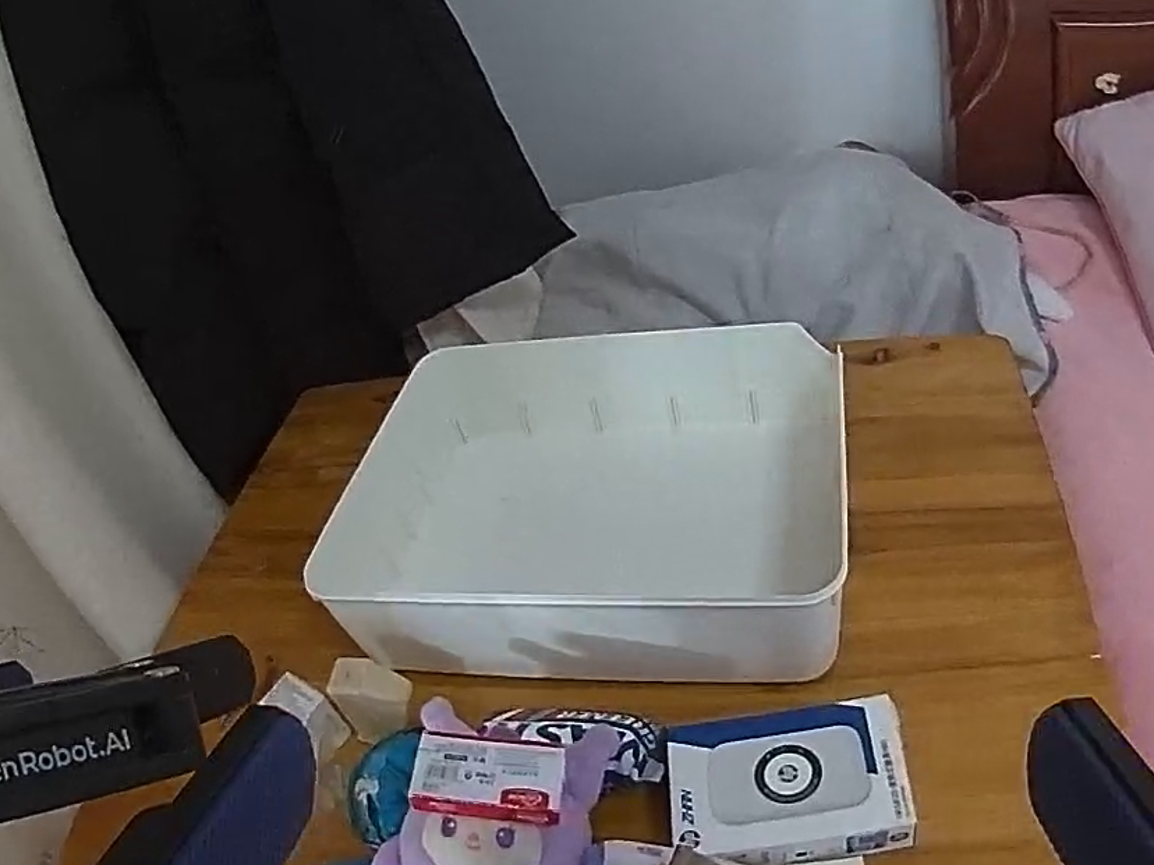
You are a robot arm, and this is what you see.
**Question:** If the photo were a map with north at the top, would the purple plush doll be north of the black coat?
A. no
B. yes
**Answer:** A. no

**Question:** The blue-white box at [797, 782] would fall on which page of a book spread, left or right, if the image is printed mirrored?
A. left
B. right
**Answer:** A. left

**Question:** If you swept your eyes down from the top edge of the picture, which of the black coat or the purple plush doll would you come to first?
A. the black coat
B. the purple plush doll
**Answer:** A. the black coat

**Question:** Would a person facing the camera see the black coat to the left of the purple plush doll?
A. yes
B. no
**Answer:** B. no

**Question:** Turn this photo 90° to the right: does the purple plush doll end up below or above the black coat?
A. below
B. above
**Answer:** A. below

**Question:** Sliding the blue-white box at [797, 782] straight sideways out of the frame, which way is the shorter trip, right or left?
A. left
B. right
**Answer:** B. right

